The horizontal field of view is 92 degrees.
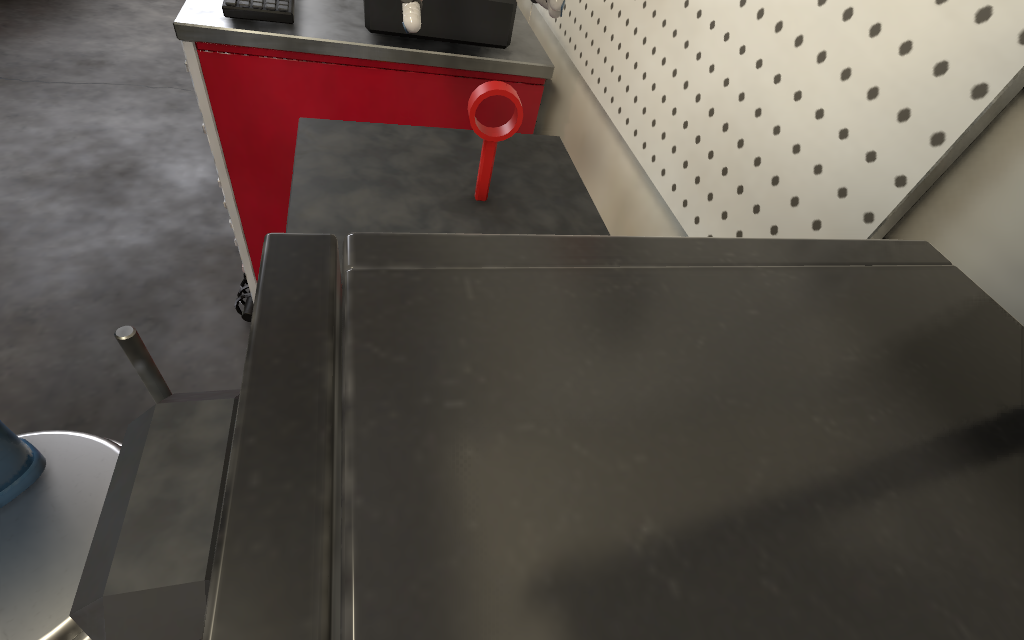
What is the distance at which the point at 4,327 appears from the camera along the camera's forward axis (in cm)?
165.1

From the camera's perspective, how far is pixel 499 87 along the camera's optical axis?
61.9cm

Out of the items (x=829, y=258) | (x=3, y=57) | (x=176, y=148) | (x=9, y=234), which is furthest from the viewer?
(x=3, y=57)

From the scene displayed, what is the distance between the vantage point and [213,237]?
2.096 m

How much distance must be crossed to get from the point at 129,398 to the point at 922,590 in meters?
1.951

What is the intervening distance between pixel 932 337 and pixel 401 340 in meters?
0.251

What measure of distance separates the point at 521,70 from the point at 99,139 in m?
2.402

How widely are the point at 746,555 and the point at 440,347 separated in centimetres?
11.8

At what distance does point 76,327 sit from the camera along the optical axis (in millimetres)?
1700

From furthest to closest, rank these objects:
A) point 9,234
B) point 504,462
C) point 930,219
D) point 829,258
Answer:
1. point 9,234
2. point 930,219
3. point 829,258
4. point 504,462

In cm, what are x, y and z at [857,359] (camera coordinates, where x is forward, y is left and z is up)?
(22.1, -15.3, -1.7)

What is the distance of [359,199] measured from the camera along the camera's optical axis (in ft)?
2.269

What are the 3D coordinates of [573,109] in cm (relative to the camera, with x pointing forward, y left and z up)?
(110.9, -13.7, 46.7)

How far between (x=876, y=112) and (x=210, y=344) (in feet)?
6.317

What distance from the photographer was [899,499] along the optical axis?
0.574 feet

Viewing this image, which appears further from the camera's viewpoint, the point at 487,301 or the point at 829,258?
the point at 829,258

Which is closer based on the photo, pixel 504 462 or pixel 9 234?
pixel 504 462

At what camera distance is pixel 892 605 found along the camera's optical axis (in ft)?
0.489

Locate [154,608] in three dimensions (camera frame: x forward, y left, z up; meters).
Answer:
(0.456, 0.326, -0.263)

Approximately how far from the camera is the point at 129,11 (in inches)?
129.85

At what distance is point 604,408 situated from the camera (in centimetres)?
17.7

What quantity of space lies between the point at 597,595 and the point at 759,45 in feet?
2.055

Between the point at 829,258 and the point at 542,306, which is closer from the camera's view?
the point at 542,306
